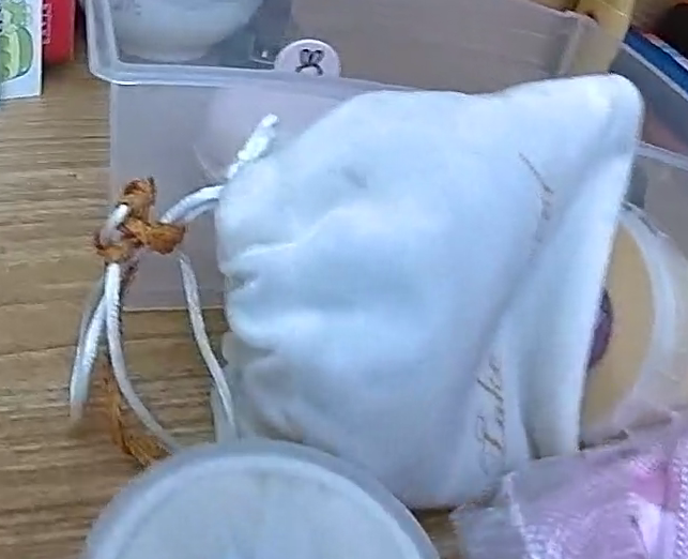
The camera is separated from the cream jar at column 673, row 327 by 0.15 metres.
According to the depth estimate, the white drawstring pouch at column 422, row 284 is 0.12 metres from the camera.
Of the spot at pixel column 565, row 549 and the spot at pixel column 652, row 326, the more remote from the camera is the spot at pixel column 652, row 326.
